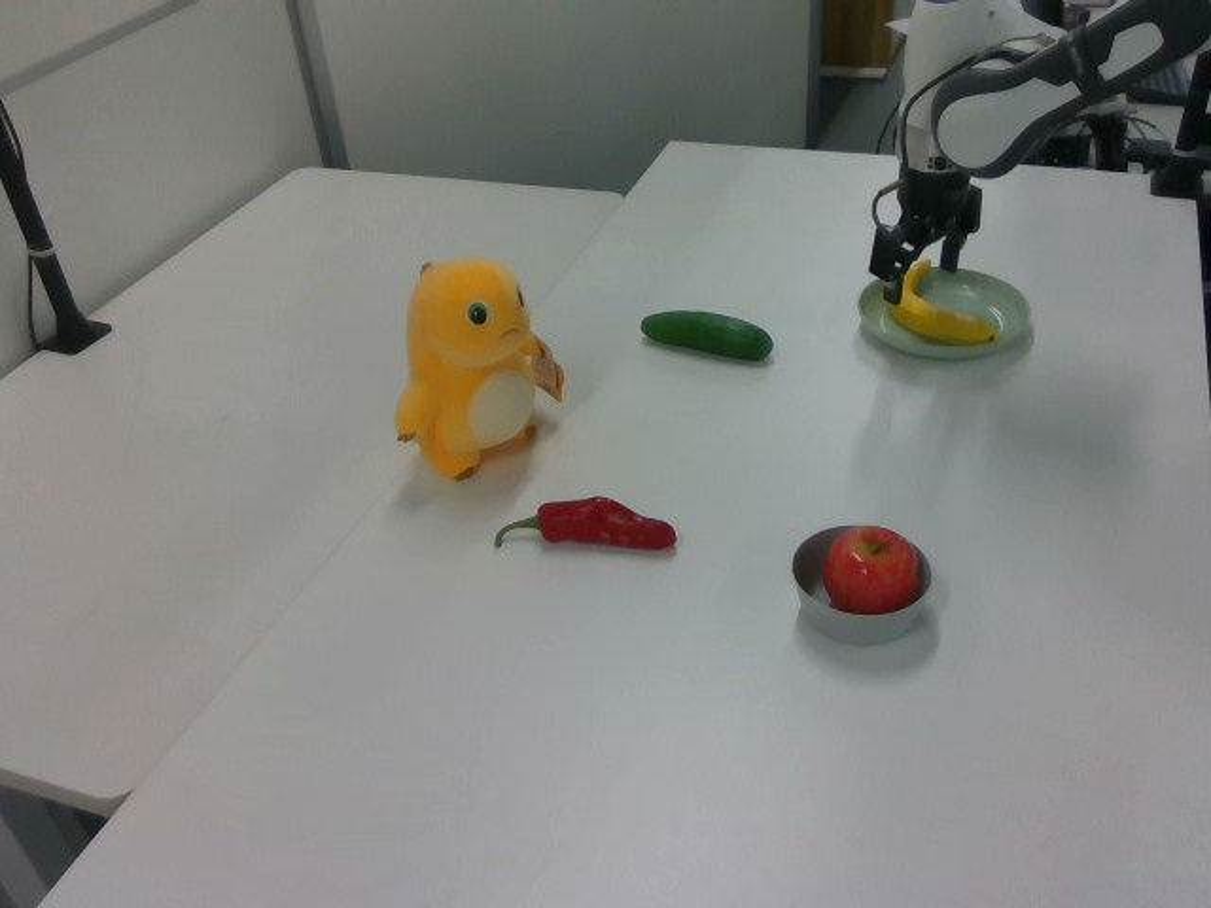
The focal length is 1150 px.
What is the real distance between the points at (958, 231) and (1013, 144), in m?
0.273
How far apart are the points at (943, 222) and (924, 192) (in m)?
0.070
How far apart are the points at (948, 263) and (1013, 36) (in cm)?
32.0
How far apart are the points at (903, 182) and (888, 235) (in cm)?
5.8
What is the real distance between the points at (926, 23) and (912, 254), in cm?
25.9
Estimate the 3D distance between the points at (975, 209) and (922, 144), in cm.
16.1
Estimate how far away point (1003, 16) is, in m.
1.089
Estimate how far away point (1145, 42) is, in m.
0.933
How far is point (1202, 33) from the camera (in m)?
0.913
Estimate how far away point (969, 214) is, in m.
1.319
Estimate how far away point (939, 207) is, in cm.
123.7
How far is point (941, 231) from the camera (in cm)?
129.7
